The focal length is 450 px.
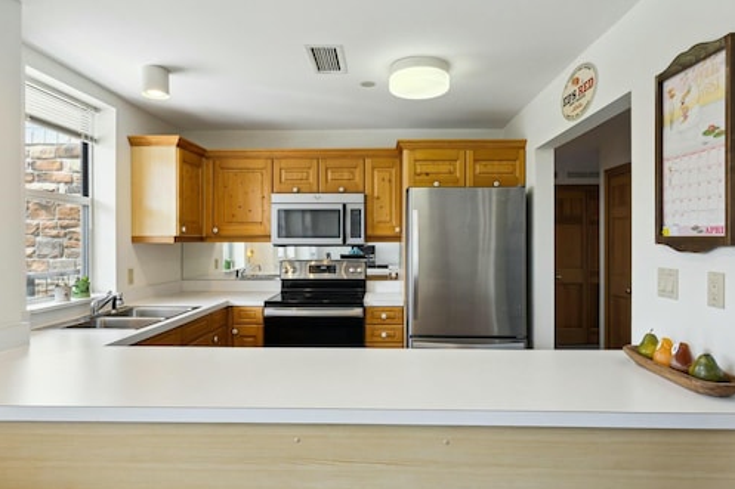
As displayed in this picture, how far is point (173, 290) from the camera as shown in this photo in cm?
392

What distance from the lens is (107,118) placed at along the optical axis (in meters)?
3.13

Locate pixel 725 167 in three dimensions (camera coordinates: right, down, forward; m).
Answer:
(1.03, -0.22, 1.28)

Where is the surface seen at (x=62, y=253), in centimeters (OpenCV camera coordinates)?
(-191, 6, 286)

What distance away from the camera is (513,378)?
1.39 m

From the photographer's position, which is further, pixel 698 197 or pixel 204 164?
pixel 204 164

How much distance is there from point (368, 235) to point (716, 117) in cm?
274

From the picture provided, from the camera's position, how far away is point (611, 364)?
1.57 metres

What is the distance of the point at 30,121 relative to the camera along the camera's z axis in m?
2.56

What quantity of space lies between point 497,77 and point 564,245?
3086 millimetres

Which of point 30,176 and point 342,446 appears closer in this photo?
point 342,446

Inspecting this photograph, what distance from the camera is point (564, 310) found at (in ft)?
17.0

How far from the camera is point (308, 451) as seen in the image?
1.18 metres

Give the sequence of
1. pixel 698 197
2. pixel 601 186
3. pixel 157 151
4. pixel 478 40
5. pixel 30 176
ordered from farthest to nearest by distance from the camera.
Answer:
1. pixel 601 186
2. pixel 157 151
3. pixel 30 176
4. pixel 478 40
5. pixel 698 197

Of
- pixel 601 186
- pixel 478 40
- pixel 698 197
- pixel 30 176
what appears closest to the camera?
pixel 698 197

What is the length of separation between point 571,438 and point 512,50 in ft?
6.37

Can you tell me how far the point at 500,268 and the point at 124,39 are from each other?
2583 millimetres

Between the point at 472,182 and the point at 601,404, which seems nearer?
the point at 601,404

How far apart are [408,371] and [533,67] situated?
6.49 feet

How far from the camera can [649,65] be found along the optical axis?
1724mm

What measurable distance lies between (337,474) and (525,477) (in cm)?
48

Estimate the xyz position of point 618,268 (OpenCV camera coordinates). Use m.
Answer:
(2.41, 0.23, 4.28)

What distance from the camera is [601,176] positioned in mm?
4591
